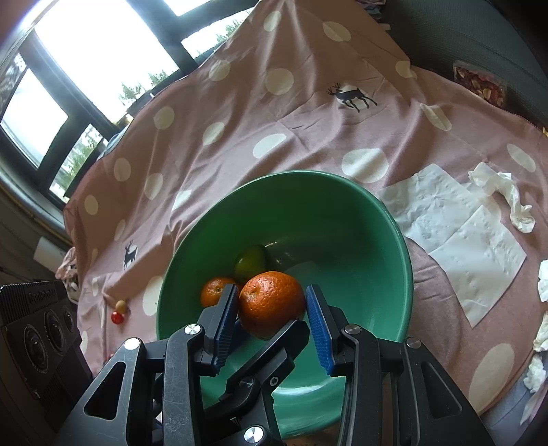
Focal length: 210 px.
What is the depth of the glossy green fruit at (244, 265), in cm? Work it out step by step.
Actual size ≈ 3.9 cm
Edge pixels: (233, 273), (265, 253)
Size in pixels = √((265 - 233)² + (273 - 253)²) = 38 px
Distance from the camera = focal length × actual size / size in pixels = 210 × 3.9 / 38 = 21.6 cm
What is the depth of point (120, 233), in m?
0.50
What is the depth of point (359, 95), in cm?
31.6
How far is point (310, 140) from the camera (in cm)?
31.5
